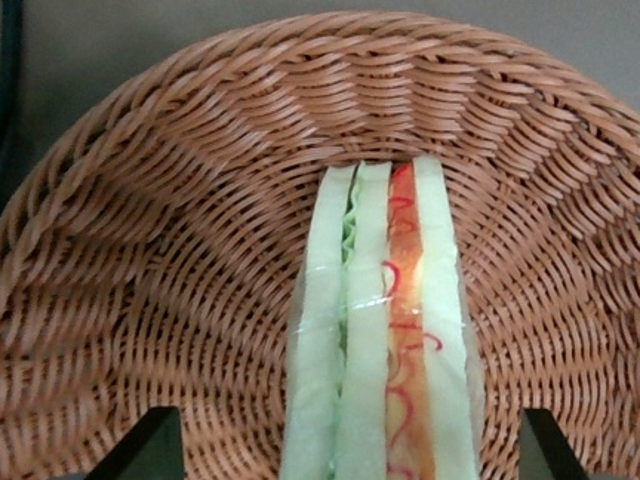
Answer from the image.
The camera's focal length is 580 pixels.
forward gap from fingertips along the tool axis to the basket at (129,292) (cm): 7.9
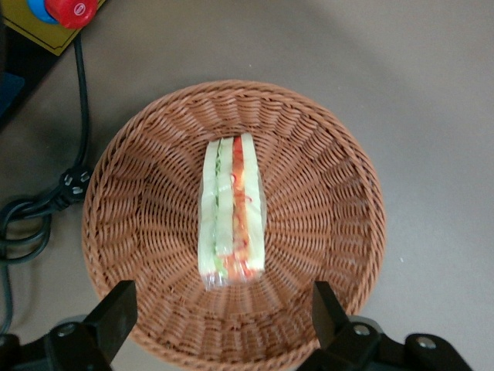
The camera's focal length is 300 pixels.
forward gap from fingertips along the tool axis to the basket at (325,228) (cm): 16.7
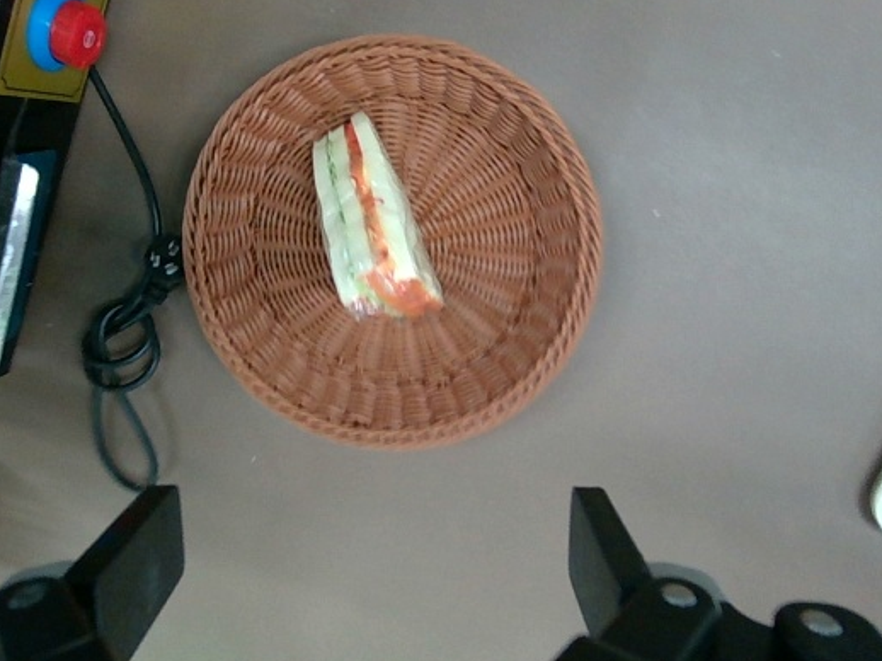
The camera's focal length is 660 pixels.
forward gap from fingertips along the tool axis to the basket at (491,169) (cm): 33.9
